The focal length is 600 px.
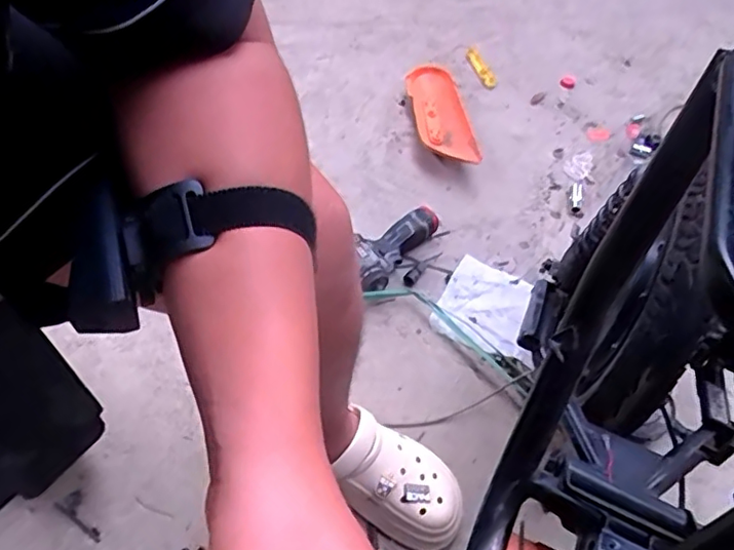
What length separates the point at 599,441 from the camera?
22.35 inches

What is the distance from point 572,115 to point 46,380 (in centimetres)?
107.2

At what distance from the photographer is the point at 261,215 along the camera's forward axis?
286 millimetres

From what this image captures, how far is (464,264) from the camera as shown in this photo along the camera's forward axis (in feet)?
3.409

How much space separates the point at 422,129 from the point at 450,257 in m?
0.312

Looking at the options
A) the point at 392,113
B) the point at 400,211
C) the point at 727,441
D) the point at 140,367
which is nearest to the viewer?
the point at 727,441

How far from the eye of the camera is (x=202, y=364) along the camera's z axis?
25.8 centimetres

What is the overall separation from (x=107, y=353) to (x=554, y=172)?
2.837 ft

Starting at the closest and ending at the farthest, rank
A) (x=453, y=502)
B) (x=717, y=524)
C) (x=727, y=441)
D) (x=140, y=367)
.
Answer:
(x=717, y=524), (x=727, y=441), (x=453, y=502), (x=140, y=367)

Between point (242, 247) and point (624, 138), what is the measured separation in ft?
3.838

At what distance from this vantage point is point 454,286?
1.014 meters

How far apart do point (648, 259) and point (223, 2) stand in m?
0.578

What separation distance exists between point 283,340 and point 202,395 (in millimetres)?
41

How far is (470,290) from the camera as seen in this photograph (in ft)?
3.306

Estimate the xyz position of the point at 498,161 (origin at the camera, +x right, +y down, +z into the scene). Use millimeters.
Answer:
(259, -223, 1185)

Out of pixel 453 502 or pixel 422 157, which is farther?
pixel 422 157

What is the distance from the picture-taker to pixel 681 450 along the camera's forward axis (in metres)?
0.588

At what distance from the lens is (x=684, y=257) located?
58.4cm

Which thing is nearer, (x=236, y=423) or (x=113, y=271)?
(x=236, y=423)

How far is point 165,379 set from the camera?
84.8 cm

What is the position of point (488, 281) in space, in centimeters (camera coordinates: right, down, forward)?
(20.4, 1.1, 101.6)

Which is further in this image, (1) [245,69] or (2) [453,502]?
(2) [453,502]

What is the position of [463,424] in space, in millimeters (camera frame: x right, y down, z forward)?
(140, 217, 875)
